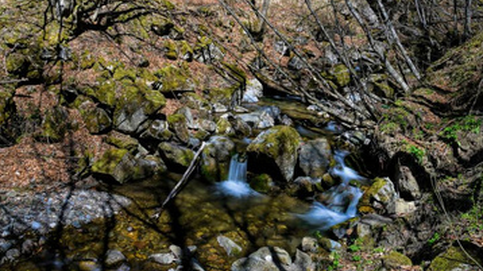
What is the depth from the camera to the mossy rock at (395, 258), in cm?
391.4
